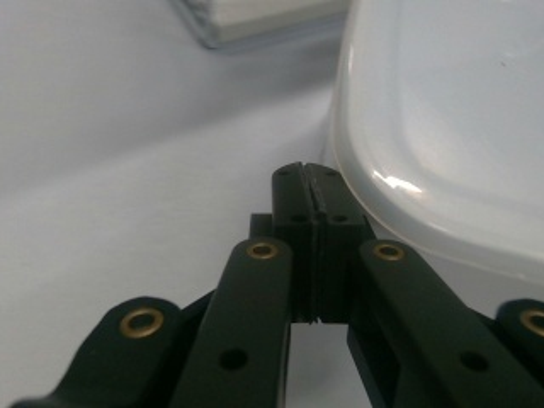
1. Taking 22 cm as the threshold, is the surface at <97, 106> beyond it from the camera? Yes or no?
no
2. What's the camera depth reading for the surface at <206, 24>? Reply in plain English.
Its depth is about 17.9 cm.
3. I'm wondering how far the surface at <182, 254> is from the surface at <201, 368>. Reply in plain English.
About 8.0 cm, straight-line.
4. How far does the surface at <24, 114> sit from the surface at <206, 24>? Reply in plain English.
My estimate is 9.1 cm.
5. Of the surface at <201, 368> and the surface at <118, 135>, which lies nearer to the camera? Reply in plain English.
The surface at <201, 368>, by the look of it.
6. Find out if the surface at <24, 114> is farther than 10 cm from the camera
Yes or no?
yes
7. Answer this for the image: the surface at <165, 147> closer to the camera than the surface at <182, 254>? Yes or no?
no
